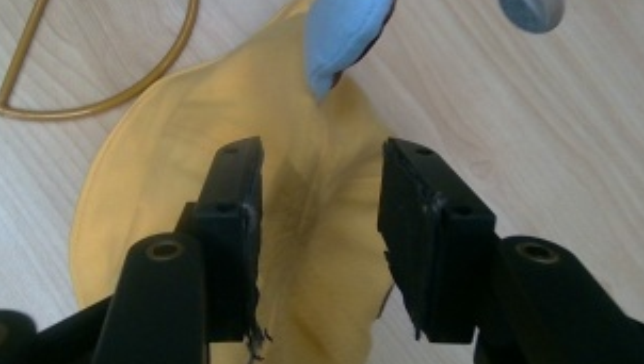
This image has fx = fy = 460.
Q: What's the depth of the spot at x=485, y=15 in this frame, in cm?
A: approximately 30.7 cm
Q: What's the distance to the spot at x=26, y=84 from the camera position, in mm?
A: approximately 228 mm
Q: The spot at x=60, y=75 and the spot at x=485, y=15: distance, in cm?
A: approximately 26.1 cm
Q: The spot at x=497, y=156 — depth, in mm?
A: approximately 297 mm
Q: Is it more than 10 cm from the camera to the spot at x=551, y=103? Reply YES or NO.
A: YES
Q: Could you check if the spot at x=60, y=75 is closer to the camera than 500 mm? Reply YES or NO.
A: YES
